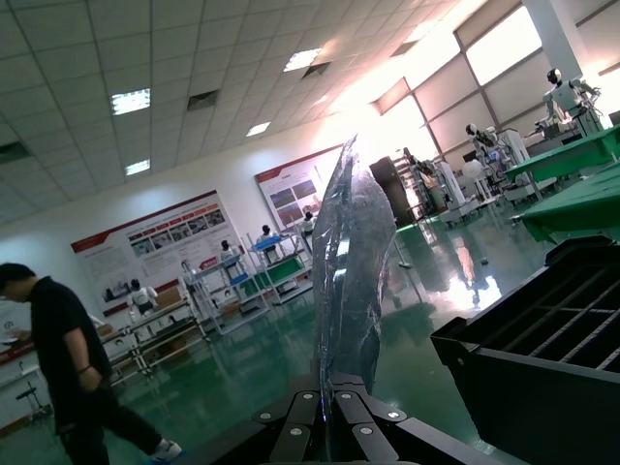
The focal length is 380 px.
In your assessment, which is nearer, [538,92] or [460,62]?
[538,92]

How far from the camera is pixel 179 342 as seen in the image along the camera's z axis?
6727mm

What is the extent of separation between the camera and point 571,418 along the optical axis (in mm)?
371

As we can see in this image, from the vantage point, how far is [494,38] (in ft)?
23.420

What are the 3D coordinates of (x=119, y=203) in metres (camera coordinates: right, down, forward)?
(-3.833, -0.551, 7.718)

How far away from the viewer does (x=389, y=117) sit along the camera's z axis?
947.1cm

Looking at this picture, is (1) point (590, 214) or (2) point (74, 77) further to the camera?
(2) point (74, 77)

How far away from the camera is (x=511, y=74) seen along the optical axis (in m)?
7.105

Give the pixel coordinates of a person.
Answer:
(68, 368)

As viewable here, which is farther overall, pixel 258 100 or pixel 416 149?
pixel 416 149

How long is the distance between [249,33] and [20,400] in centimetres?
683.9

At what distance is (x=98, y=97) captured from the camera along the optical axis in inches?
188.52

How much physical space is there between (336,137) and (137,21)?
5954 mm

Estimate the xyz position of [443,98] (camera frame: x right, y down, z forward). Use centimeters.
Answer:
(300.0, -293.0, 835.5)

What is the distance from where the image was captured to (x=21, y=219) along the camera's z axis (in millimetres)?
7201

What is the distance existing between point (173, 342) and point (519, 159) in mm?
6389

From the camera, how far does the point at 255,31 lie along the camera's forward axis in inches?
191.14

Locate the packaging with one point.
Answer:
(351, 263)

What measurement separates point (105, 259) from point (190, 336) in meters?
2.350
